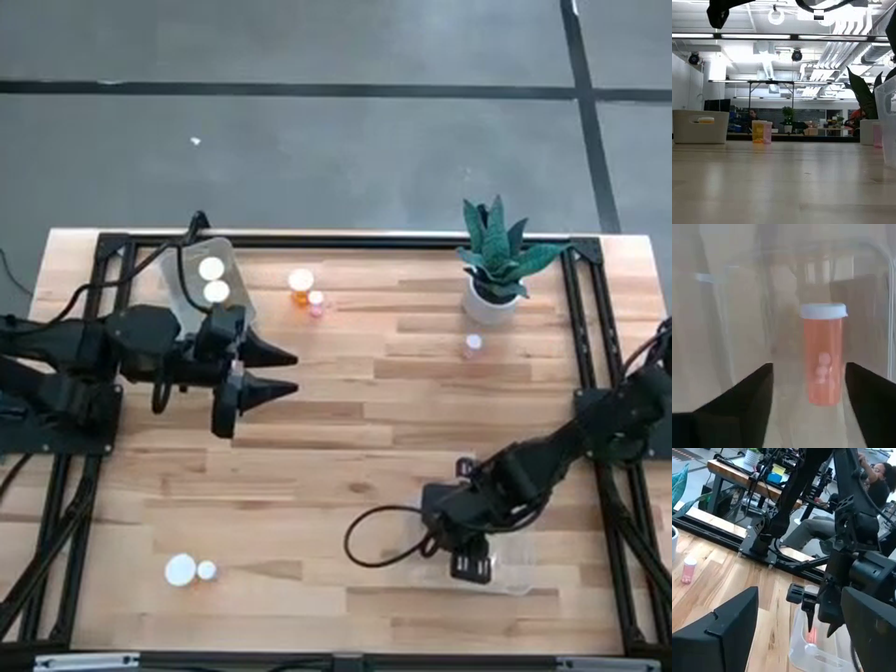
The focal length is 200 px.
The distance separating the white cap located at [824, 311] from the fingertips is 3.5 centimeters.
